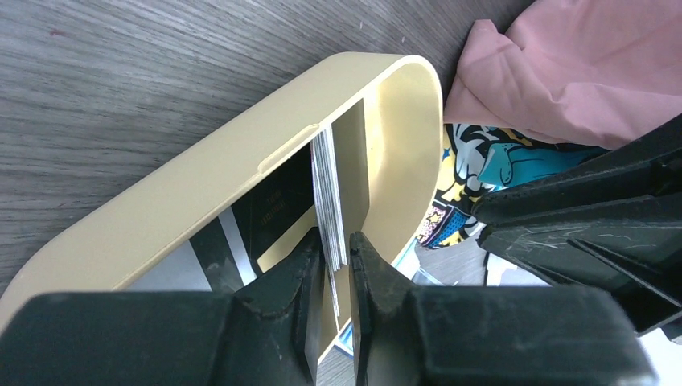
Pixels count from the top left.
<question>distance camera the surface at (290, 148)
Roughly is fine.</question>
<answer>103 mm</answer>
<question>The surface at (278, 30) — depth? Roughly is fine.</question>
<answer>137 mm</answer>
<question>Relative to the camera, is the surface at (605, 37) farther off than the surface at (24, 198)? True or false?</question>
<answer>true</answer>
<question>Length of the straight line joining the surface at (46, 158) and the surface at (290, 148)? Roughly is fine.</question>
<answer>65 mm</answer>
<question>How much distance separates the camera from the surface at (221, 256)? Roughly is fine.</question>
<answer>135 mm</answer>
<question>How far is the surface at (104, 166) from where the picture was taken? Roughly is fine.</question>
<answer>104 mm</answer>
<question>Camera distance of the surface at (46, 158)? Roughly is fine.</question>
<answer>92 mm</answer>
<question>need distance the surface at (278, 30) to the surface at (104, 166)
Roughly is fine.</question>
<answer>80 mm</answer>
